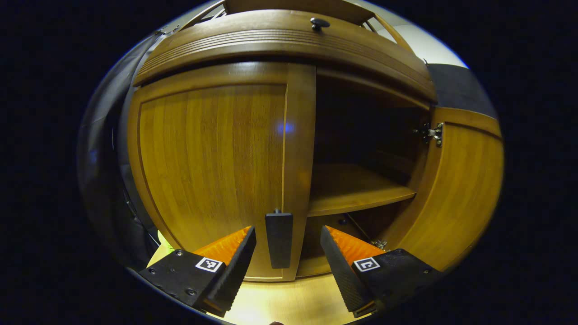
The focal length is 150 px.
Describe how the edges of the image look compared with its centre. The edges are black around a rounded, distorted fisheye view, while the centre is visible.
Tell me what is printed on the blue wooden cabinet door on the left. The cabinet door on the left is brown rather than blue, and it has no visible printing, just wood grain.
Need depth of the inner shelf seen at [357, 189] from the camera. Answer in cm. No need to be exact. 24
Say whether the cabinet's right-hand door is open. Yes, the right-hand door is swung open.
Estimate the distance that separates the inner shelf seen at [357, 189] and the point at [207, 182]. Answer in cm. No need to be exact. 24
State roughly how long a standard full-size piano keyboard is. About 1.2 metres
